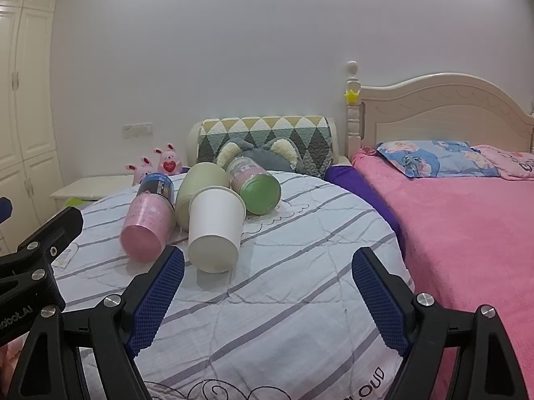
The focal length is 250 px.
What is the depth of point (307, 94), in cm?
125.5
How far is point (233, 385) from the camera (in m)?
0.12
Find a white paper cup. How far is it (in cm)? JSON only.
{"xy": [218, 213], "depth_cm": 26.3}
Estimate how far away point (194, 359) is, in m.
0.14
